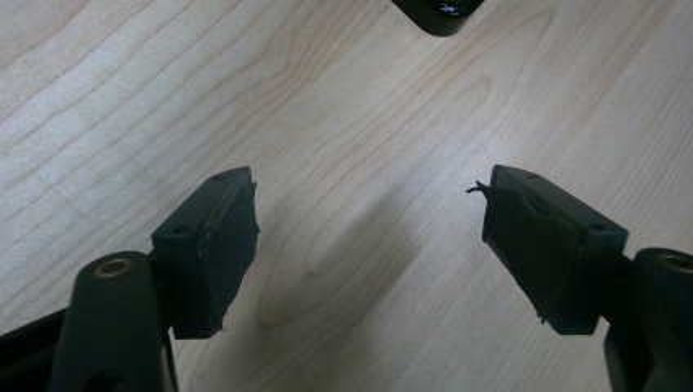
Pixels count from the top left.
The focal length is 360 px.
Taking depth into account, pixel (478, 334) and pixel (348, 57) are 11.3 cm apart.
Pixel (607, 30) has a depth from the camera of 16.2 cm.
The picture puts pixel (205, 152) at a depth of 11.9 cm.
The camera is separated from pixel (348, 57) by 13.4 cm.
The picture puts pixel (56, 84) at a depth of 11.2 cm.
